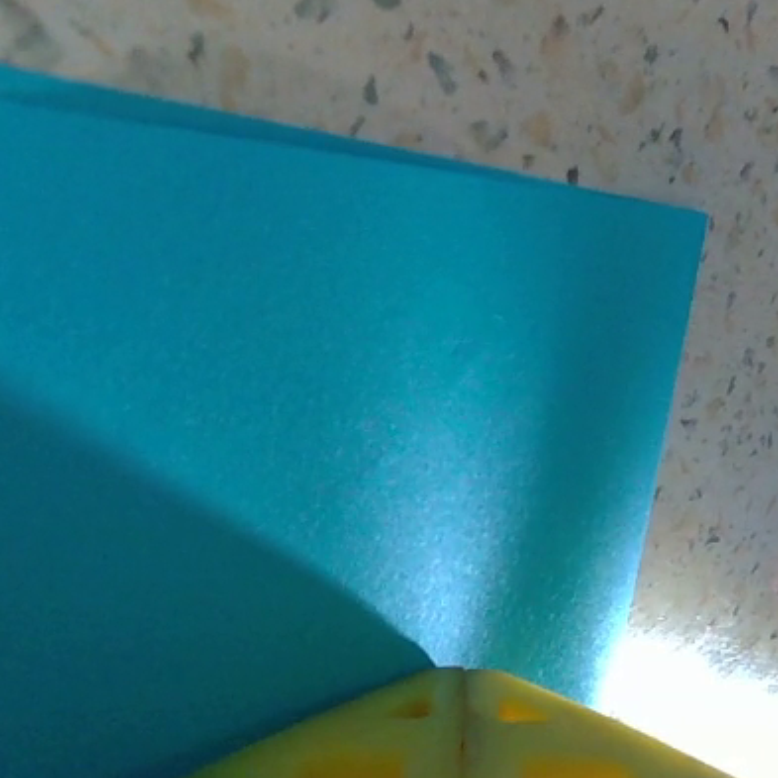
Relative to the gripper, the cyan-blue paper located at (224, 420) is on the left.
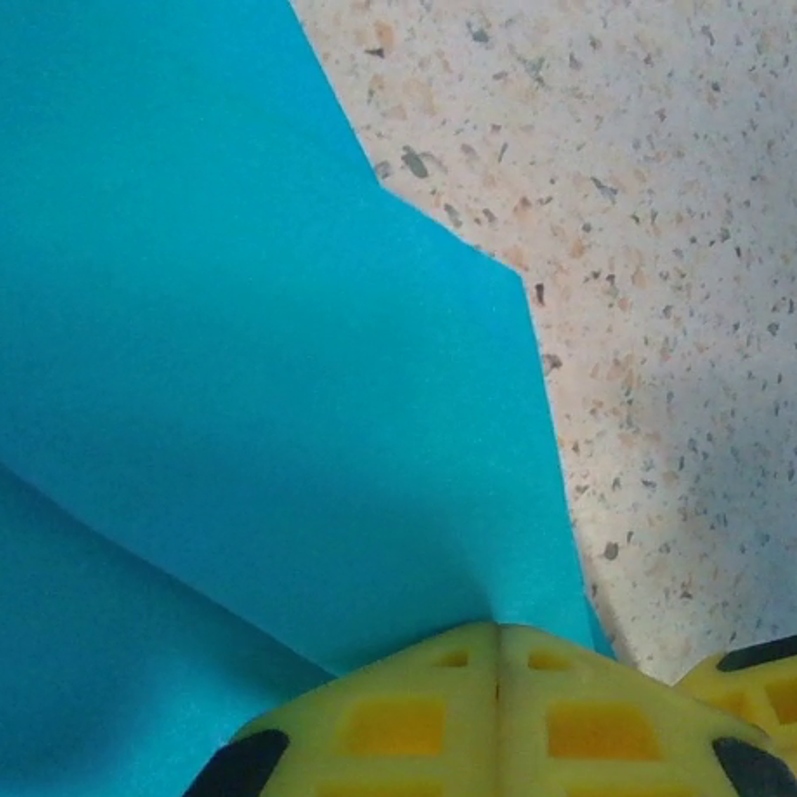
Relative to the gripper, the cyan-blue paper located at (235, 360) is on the left.
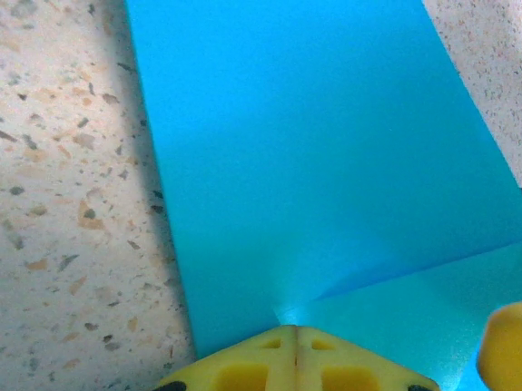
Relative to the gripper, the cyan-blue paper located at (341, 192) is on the right.
